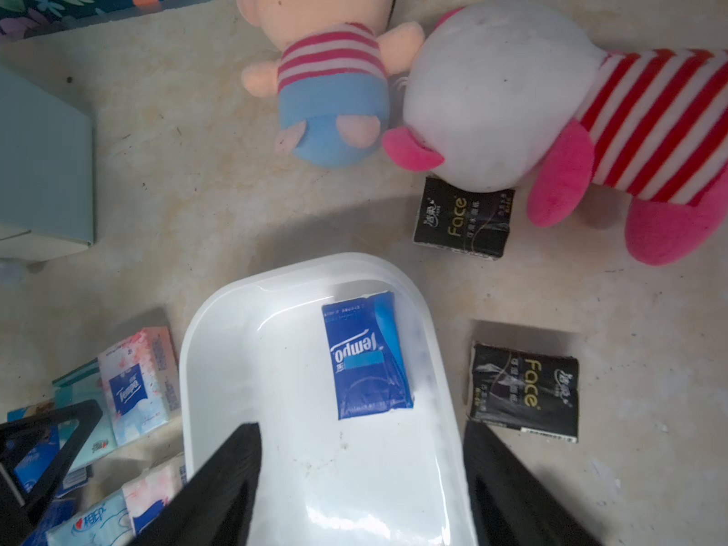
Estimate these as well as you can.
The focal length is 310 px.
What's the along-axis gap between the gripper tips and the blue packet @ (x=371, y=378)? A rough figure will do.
0.09 metres
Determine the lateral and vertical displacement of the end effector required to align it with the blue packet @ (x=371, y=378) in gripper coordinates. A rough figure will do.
right by 0.01 metres, down by 0.06 metres
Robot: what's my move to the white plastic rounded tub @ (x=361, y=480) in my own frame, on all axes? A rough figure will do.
right by 0.01 metres, down by 0.14 metres, forward by 0.07 metres
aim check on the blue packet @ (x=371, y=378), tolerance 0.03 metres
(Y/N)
N
